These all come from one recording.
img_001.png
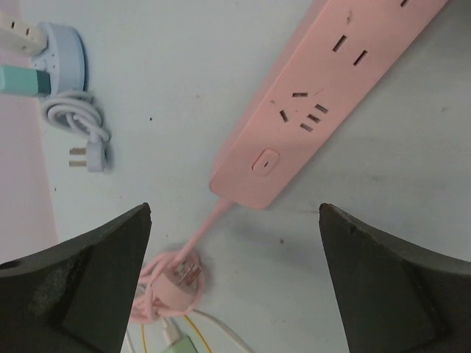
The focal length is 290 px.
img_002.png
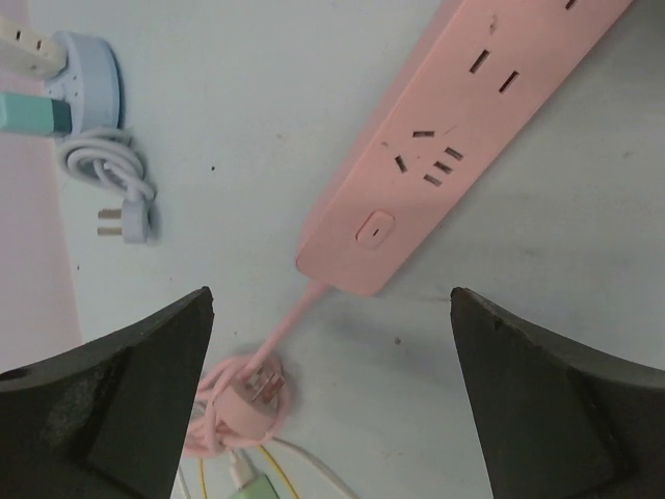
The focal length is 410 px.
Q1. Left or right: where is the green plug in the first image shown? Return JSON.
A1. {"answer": "left"}

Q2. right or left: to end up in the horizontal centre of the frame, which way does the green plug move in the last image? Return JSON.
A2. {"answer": "right"}

